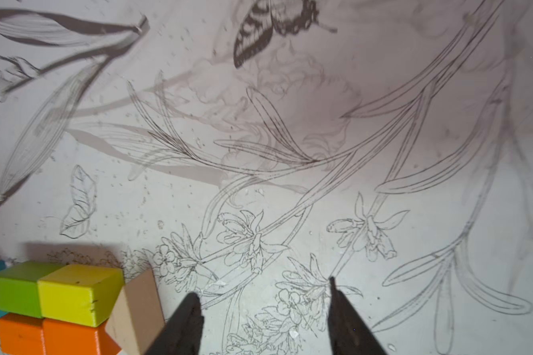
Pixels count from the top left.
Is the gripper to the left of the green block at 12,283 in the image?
nope

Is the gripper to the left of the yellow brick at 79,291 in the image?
nope

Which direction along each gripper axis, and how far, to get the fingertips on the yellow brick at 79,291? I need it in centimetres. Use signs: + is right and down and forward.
-13.9, 8.9, 7.5

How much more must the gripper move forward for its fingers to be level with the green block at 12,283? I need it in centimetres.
9.4

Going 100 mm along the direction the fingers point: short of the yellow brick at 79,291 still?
nope

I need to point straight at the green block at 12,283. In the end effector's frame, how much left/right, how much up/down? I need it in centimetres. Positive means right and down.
-21.2, 10.5

